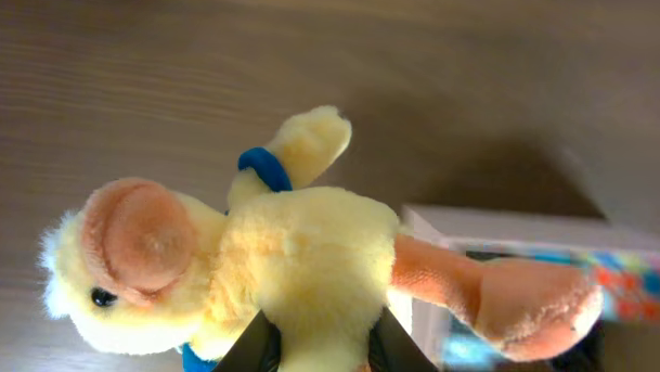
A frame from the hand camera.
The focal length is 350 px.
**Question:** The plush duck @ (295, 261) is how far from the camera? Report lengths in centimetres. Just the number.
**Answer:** 8.6

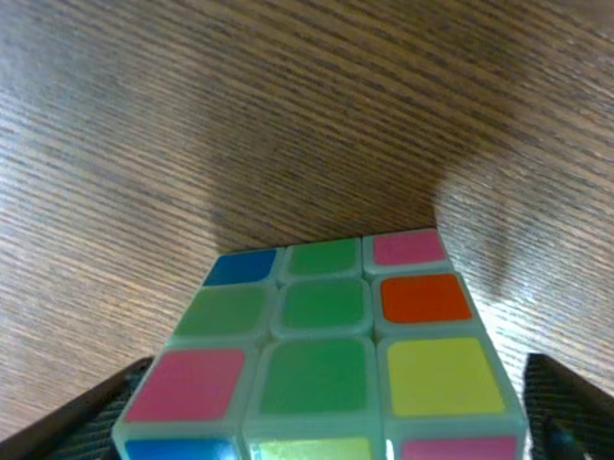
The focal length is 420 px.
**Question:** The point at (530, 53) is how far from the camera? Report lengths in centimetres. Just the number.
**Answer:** 8.3

